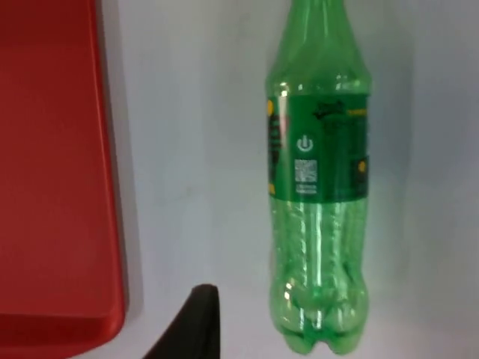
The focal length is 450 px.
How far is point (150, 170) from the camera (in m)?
0.339
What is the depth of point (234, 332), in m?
0.347
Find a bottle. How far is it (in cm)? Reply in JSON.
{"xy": [318, 82], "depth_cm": 25.1}
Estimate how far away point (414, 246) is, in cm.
31.3
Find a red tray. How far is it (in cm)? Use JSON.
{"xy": [62, 306], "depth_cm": 36.9}
